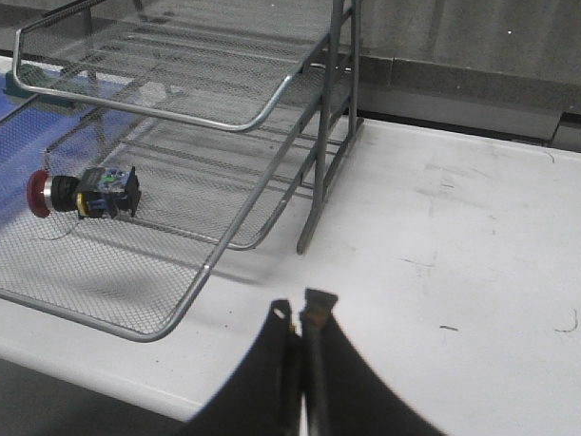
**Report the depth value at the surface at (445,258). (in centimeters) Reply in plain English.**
Seen from the camera, the surface at (445,258) lies at a depth of 45.2 centimeters.

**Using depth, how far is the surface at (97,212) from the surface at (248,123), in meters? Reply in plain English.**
Taking depth into account, the surface at (97,212) and the surface at (248,123) are 0.135 meters apart.

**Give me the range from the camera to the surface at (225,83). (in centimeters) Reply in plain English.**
Looking through the camera, the surface at (225,83) is about 40.3 centimeters away.

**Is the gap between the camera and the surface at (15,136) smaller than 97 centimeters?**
yes

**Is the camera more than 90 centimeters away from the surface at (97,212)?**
no

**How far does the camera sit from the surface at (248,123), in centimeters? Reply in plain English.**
The surface at (248,123) lies at roughly 34.4 centimeters from the camera.

